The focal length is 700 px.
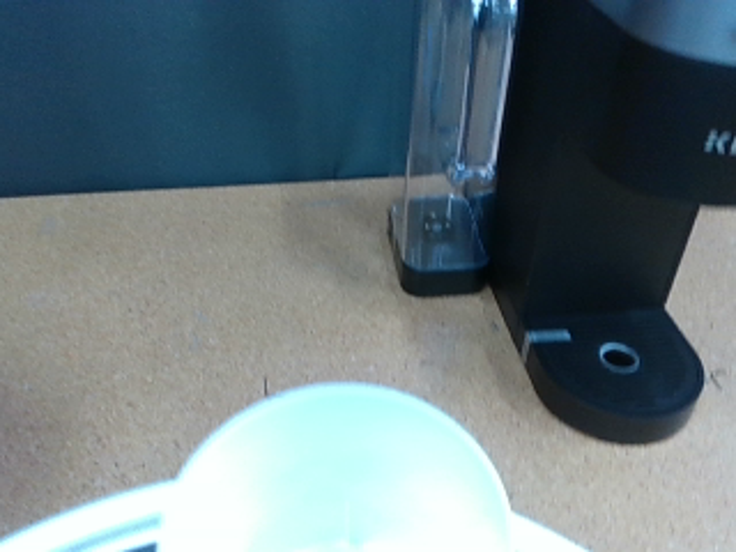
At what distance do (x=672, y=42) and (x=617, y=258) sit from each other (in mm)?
215

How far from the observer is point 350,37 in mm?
697

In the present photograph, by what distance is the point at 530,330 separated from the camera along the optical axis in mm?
539

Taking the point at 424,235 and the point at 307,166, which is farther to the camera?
the point at 307,166

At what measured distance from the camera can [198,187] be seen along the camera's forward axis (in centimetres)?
75.0

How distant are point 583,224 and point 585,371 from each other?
0.105 m

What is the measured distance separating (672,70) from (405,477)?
0.255 m

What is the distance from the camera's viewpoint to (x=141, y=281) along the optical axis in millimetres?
618

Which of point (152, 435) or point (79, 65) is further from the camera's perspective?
point (79, 65)

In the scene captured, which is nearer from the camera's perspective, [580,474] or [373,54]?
[580,474]

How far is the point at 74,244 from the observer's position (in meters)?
0.658

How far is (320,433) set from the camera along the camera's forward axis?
18.0 centimetres

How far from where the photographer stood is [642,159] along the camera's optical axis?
14.63 inches

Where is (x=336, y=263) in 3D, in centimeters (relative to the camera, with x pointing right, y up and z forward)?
(-3.9, 1.1, 64.6)

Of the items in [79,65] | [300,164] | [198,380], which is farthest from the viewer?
[300,164]

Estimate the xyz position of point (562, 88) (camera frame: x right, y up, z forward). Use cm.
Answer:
(11.4, 11.6, 44.0)

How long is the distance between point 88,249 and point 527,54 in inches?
16.77

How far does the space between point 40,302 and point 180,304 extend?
115 mm

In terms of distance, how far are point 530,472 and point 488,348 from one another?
119 mm

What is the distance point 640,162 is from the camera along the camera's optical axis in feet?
1.224

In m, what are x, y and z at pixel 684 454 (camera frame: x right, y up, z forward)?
(0.208, -0.122, 0.485)

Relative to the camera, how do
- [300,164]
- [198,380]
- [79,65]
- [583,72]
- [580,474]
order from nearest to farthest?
[583,72], [580,474], [198,380], [79,65], [300,164]

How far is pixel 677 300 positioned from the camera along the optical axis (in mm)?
620
